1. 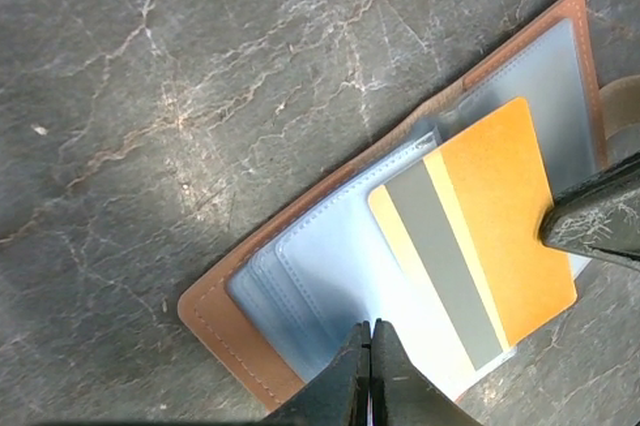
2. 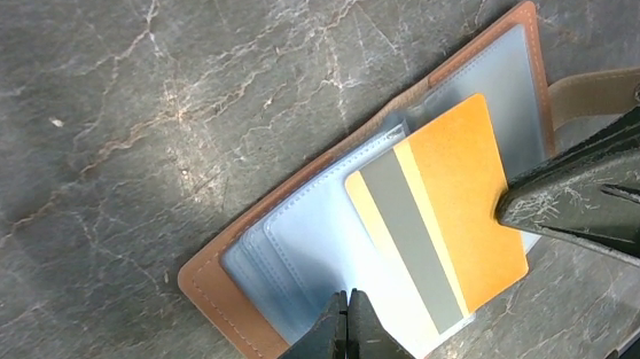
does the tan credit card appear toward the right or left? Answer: right
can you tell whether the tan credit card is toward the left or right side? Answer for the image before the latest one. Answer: right
